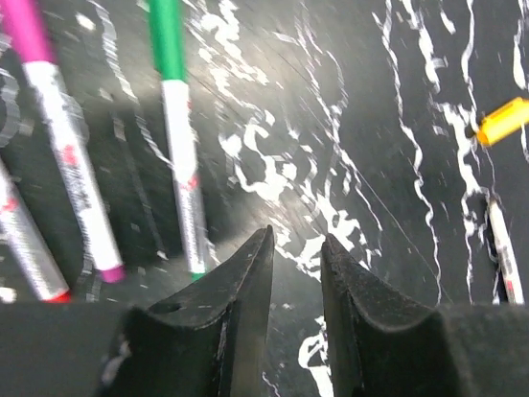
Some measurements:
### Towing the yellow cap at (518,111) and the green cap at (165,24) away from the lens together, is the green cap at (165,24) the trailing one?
yes

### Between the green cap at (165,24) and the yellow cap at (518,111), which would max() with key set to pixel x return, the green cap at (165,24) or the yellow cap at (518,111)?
the yellow cap

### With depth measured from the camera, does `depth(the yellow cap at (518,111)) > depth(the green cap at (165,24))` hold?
yes

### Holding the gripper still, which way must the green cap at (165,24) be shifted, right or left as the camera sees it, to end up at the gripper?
right

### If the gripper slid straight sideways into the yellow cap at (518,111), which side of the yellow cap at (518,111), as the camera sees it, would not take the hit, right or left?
right

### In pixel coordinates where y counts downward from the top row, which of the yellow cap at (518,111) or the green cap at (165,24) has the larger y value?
the yellow cap

